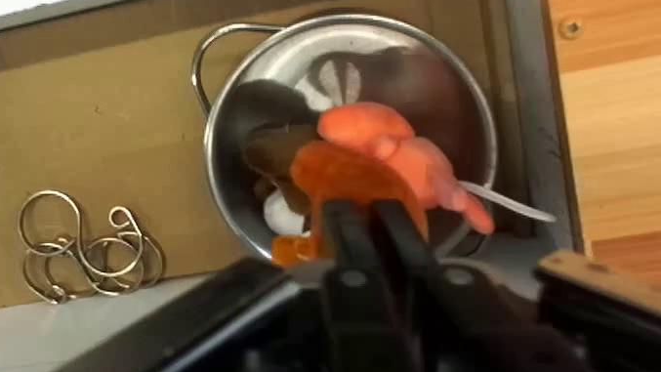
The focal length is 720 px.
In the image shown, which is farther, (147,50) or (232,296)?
(147,50)

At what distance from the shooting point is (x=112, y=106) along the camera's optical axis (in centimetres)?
35.3

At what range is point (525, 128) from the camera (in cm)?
31.9

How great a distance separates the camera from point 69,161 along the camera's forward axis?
36.2cm

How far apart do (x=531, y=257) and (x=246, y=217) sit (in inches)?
4.94

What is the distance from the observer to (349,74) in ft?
1.01

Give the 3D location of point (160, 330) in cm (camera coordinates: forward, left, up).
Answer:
(10.5, 2.5, -2.2)

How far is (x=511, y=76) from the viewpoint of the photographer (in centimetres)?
33.1

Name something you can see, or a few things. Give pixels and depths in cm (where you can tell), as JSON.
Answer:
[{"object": "pink plush toy", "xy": [423, 164], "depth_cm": 28.8}, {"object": "silver pot", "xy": [474, 94], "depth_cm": 29.2}, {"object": "orange plush toy", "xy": [350, 174]}]

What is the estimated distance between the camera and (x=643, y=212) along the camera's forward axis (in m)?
0.26

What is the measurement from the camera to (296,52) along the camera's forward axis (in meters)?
0.30

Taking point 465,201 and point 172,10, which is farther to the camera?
point 172,10

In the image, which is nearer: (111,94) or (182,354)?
(182,354)

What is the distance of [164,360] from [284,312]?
0.03 m

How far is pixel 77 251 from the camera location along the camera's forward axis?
377mm

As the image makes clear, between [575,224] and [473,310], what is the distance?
6.60 inches

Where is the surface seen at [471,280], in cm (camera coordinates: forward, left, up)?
(12.7, -2.4, -1.6)

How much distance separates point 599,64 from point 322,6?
0.434 ft
